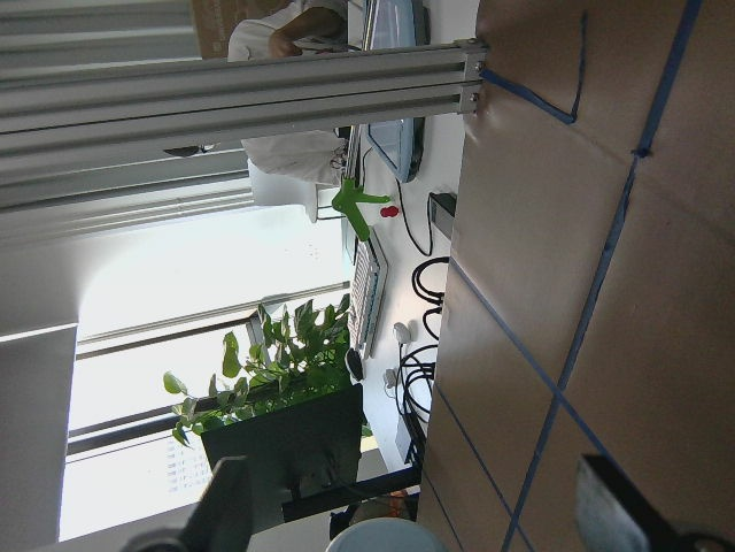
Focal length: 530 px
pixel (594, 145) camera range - 411 mm.
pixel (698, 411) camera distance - 366 mm.
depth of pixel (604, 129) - 397 mm.
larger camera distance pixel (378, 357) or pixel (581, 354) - Pixel (378, 357).
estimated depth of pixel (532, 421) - 582 mm.
